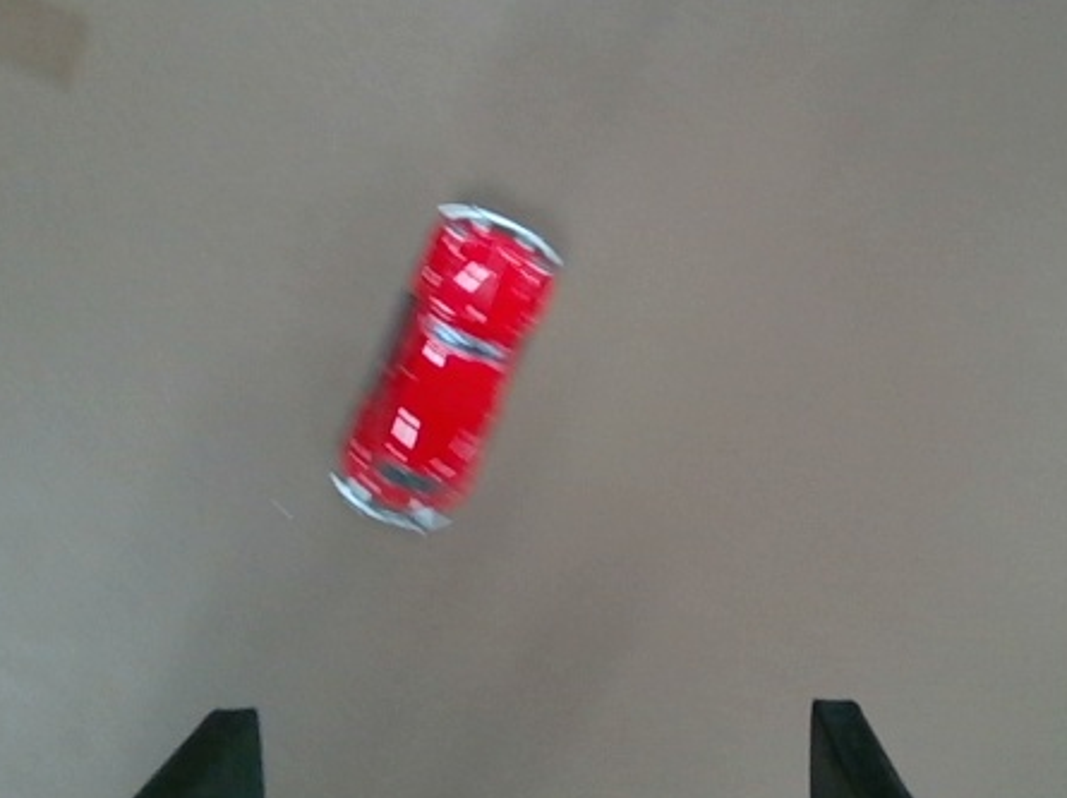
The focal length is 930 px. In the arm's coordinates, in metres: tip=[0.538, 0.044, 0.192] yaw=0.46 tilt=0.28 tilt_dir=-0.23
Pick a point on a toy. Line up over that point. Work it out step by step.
Toy: at (444, 370)
Spot straight below the gripper: (464, 425)
Gap right in the image ≈ -0.005 m
Gap up in the image ≈ 0.021 m
Image right, in the arm's axes = (cos(yaw), sin(yaw)) = (cos(0.46), sin(0.46)) = (0.896, 0.444)
Image up, in the arm's axes = (-sin(yaw), cos(yaw)) = (-0.444, 0.896)
Move = gap right × image right + gap up × image up = -0.005 × (0.896, 0.444) + 0.021 × (-0.444, 0.896) = (-0.014, 0.017) m
Target = tip + move = (0.538, 0.044) + (-0.014, 0.017) = (0.524, 0.061) m
Length of the move = √((-0.014)² + 0.017²) = 0.022 m
Lined up before moving (within 0.02 m)? 0.022 ≥ 0.02, so no
